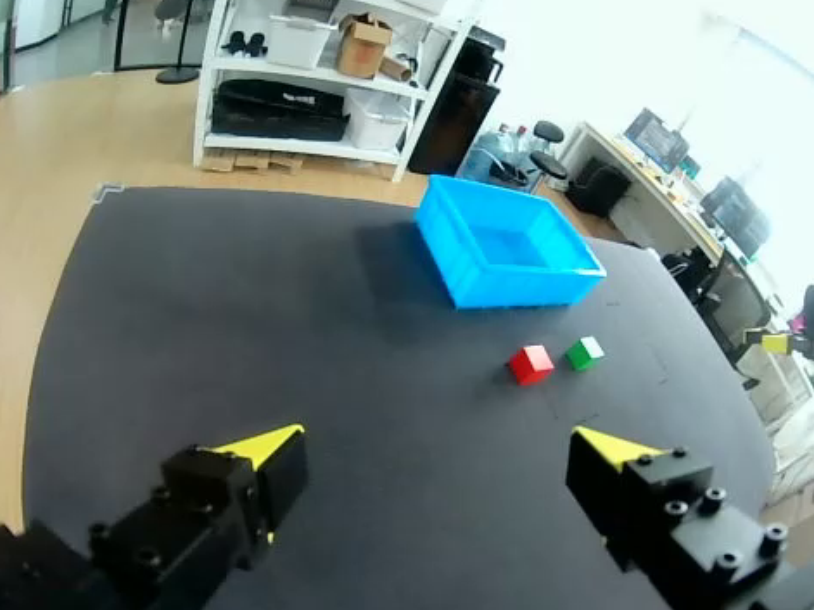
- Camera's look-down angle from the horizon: 44°
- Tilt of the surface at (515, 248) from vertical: 89°
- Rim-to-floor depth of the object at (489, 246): 6.7 cm
